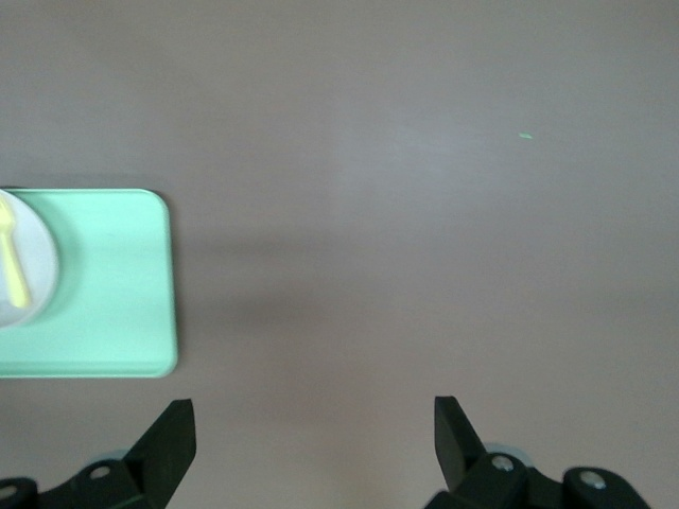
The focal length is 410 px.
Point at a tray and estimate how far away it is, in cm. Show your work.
Pixel: (107, 320)
Endpoints: (88, 190), (88, 375)
Span in the image = 375 - 190 = 185 px
True span ≈ 26.7 cm
Depth = focal length · true span / span in the image = 410 · 26.7 / 185 = 59.2 cm
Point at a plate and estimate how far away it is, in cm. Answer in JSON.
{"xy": [34, 243], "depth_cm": 55.2}
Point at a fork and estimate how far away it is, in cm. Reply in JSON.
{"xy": [19, 296], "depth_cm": 55.9}
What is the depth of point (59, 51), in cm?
52.1
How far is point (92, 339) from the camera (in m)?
0.582
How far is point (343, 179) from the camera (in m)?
0.548
